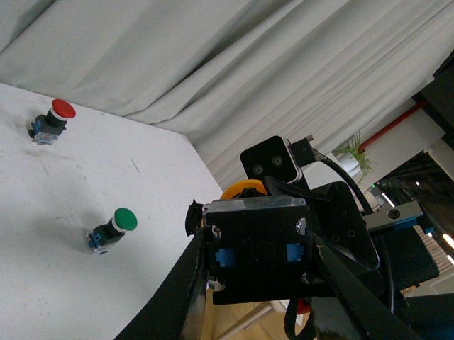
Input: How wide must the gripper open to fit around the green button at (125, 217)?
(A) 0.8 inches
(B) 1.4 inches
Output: B
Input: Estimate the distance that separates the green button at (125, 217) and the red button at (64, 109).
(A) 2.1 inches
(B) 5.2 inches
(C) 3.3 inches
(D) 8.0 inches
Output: D
